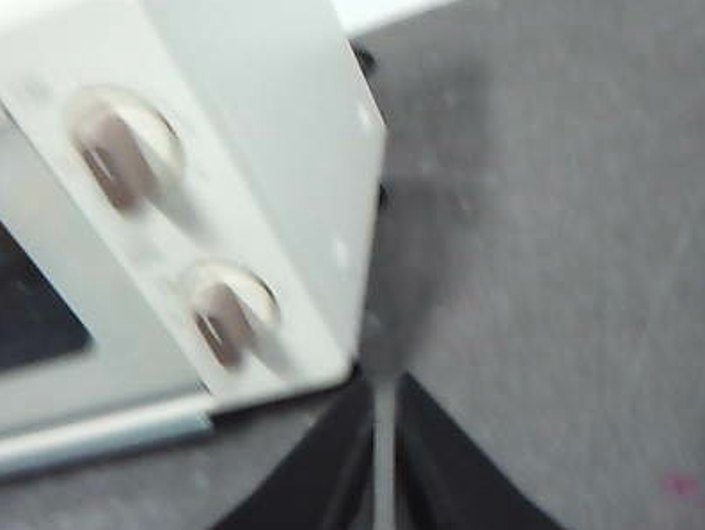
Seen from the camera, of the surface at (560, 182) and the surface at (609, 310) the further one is the surface at (560, 182).
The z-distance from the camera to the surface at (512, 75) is 541 millimetres.
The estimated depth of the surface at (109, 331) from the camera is 334 millimetres.
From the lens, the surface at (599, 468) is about 286 millimetres away.
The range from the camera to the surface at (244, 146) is 280 millimetres.
